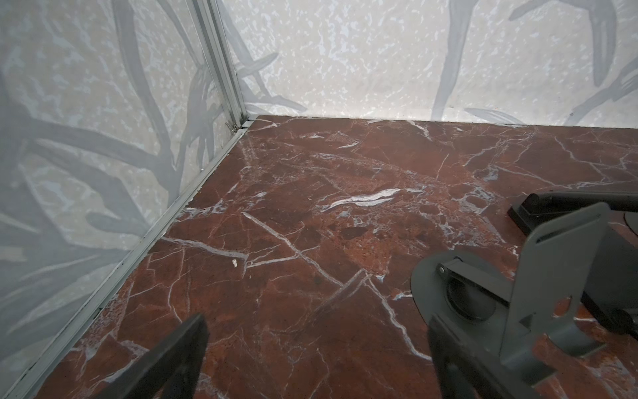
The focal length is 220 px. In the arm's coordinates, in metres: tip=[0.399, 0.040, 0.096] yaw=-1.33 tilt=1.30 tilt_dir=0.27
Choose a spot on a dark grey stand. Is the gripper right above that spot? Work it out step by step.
Dark grey stand: at (457, 269)
Where the gripper would land: (326, 380)
Offset right in the picture ≈ 0.107 m
Offset up in the picture ≈ 0.060 m
Picture right, in the arm's axes = (cos(yaw), sin(yaw)) = (cos(-1.33), sin(-1.33)) = (0.238, -0.971)
Picture up, in the arm's axes = (-sin(yaw), cos(yaw)) = (0.971, 0.238)
Move = offset right · picture right + offset up · picture up = 0.107 · (0.238, -0.971) + 0.060 · (0.971, 0.238) = (0.084, -0.090) m
Goal = tip + move = (0.399, 0.040) + (0.084, -0.090) = (0.483, -0.050) m
Length of the move = √(0.084² + (-0.090)²) = 0.123 m
Lined up (within 0.02 m)? 0.123 ≥ 0.02, so no
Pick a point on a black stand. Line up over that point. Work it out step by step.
Black stand: at (530, 213)
Where the gripper would land: (326, 380)
Offset right in the picture ≈ 0.208 m
Offset up in the picture ≈ 0.119 m
Picture right, in the arm's axes = (cos(yaw), sin(yaw)) = (cos(-1.33), sin(-1.33)) = (0.238, -0.971)
Picture up, in the arm's axes = (-sin(yaw), cos(yaw)) = (0.971, 0.238)
Move = offset right · picture right + offset up · picture up = 0.208 · (0.238, -0.971) + 0.119 · (0.971, 0.238) = (0.165, -0.174) m
Goal = tip + move = (0.399, 0.040) + (0.165, -0.174) = (0.564, -0.134) m
Length of the move = √(0.165² + (-0.174)²) = 0.240 m
Lined up already (within 0.02 m)? 0.240 ≥ 0.02, so no
